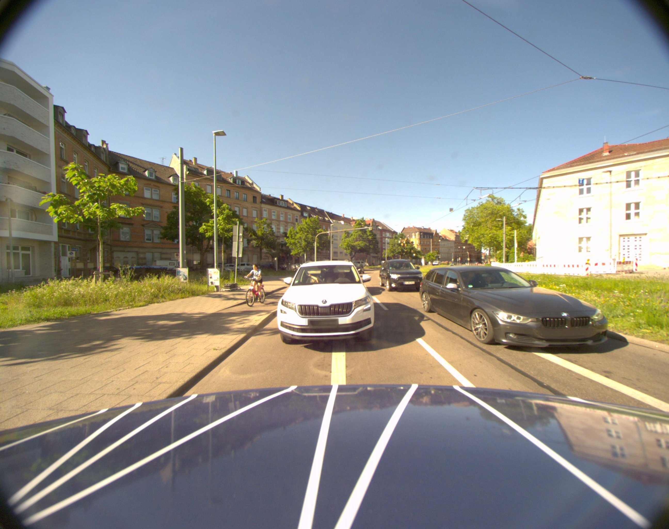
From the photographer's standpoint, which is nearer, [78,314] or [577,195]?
[78,314]

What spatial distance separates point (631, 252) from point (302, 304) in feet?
133

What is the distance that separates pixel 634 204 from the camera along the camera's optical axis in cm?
2693

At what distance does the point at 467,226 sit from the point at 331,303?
64.1 metres

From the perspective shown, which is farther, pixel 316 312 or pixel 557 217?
pixel 557 217

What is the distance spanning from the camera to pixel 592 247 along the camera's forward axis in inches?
1101

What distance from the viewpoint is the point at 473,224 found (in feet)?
205

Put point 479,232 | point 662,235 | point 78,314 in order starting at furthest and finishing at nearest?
point 479,232, point 662,235, point 78,314

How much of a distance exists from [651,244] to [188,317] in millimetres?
42690

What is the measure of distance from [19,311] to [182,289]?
4511mm

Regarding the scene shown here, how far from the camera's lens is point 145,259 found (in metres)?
38.8

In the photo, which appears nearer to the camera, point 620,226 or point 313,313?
point 313,313

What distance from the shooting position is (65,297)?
7980 mm

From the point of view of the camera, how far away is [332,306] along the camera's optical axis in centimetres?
408

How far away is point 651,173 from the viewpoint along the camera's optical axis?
25.2 meters

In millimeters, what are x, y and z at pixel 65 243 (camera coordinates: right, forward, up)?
(-29115, 25295, 2506)

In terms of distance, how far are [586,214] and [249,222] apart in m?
56.3

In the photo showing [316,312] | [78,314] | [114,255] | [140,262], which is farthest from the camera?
[140,262]

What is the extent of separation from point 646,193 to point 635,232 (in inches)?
163

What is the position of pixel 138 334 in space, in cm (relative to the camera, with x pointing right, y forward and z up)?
(-458, 546, -155)

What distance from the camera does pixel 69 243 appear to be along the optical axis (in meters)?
25.8

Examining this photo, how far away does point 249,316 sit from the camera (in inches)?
296

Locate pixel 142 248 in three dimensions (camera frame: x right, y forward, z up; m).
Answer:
(-31.67, 38.46, 3.12)
